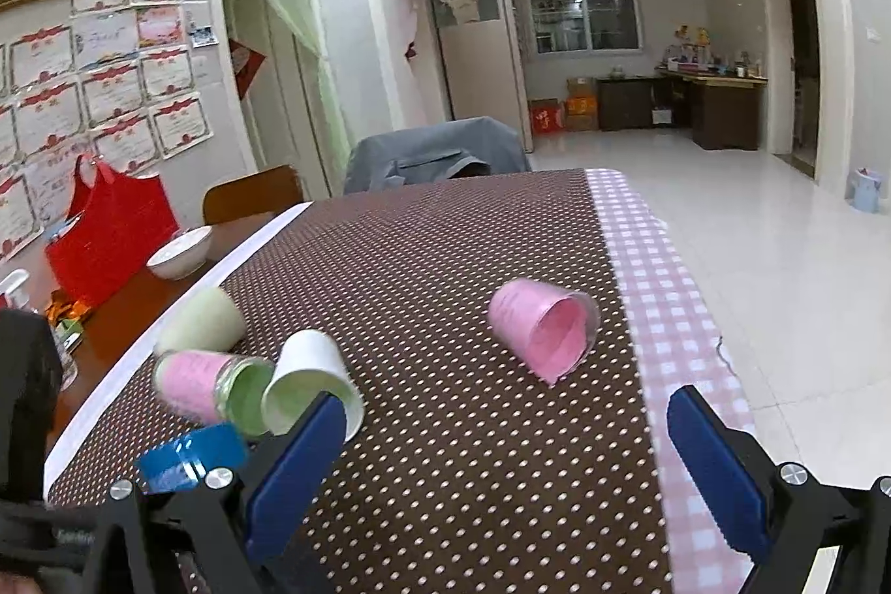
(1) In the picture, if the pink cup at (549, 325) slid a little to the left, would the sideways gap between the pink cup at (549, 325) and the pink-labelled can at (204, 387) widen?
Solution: no
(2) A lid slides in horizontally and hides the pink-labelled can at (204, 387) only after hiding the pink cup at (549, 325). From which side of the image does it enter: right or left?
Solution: right
